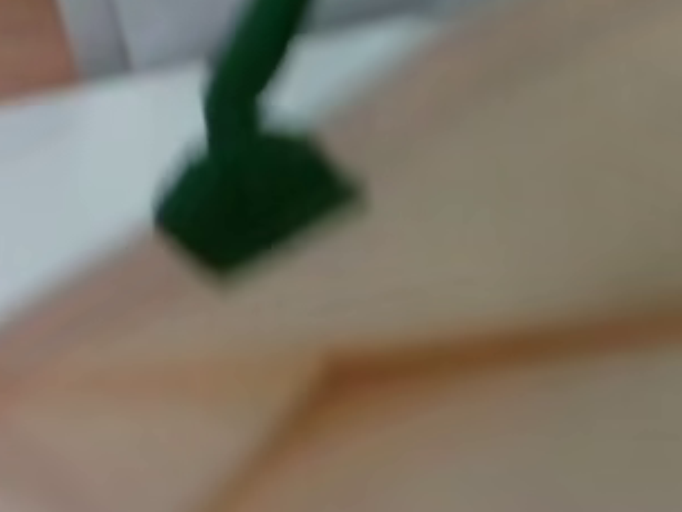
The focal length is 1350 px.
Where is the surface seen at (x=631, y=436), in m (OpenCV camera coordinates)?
(0.086, 0.054, 0.400)

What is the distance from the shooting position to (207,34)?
2.883ft

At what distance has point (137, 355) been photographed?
0.38m

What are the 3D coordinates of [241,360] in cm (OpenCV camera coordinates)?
(-2.9, 3.0, 40.0)

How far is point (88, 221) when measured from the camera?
66.9 centimetres

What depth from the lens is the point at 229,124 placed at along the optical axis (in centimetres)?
30.9

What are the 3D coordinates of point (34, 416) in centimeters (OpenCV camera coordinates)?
(-7.8, 4.1, 35.9)

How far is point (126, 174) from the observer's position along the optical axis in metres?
0.71

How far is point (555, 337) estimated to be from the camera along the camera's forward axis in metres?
0.44

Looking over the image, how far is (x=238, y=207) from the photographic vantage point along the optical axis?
32.5 cm

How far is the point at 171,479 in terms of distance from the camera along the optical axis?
15.18 inches

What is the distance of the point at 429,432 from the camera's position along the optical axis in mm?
421
